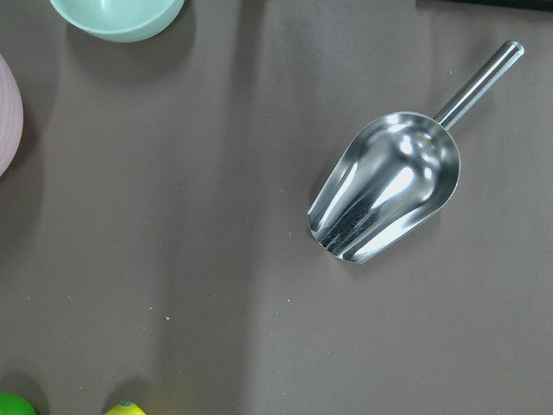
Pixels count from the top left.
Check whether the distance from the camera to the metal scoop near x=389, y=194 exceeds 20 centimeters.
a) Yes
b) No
a
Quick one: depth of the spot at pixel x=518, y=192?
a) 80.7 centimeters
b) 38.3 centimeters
b
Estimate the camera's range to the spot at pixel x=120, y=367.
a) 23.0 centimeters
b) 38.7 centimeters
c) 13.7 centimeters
b
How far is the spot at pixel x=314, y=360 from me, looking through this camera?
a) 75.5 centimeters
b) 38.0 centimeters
b
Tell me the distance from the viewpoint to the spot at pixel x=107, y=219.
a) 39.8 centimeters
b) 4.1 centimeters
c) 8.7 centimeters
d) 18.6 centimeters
a
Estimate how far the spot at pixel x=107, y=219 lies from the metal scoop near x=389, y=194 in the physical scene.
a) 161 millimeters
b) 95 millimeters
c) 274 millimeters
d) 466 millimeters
c
